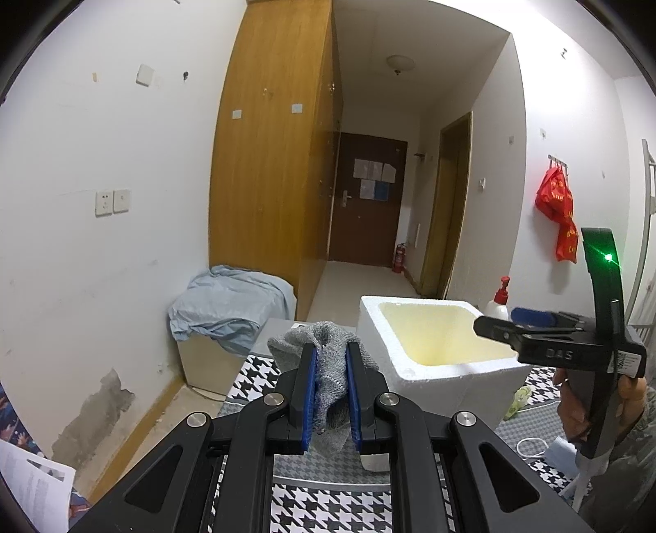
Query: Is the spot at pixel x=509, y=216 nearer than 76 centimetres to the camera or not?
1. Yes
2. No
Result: 2
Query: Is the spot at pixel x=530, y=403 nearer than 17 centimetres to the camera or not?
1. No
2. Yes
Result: 1
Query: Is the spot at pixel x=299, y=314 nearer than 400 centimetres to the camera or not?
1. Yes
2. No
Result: 1
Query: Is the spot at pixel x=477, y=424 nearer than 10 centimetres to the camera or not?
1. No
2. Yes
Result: 2
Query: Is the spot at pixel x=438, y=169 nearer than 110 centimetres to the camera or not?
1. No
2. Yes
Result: 1
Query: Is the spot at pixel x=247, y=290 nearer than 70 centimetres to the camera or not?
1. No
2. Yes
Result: 1
